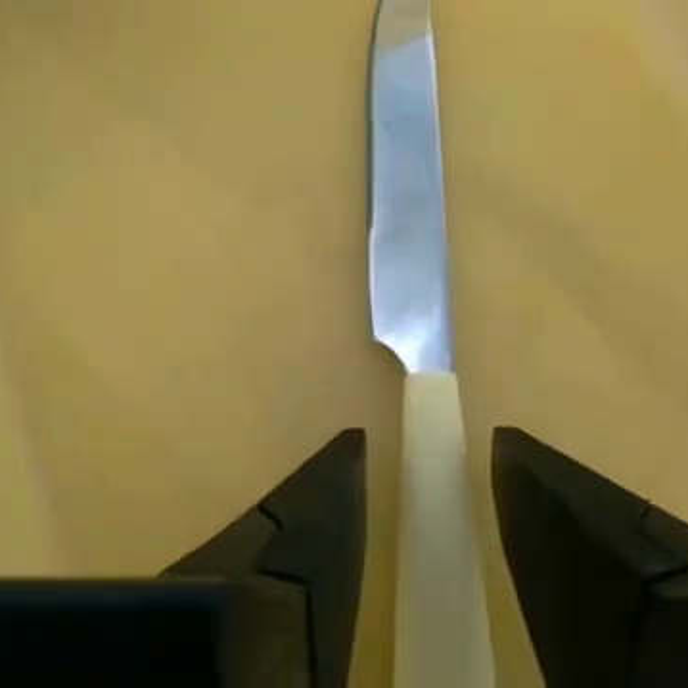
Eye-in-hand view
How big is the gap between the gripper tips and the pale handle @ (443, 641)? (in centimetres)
Approximately 3.6 cm
